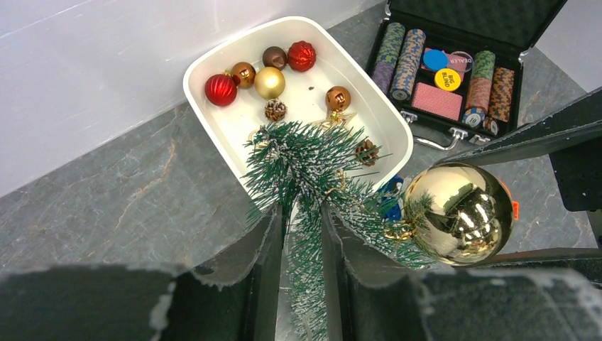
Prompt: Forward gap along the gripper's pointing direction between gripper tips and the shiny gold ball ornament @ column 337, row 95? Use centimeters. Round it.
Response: 38 cm.

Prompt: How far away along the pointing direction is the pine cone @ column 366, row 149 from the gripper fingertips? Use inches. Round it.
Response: 11 in.

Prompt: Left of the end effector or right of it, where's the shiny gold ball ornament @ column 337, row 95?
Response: Right.

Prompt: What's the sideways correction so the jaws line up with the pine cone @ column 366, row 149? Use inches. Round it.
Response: Right by 4 in.

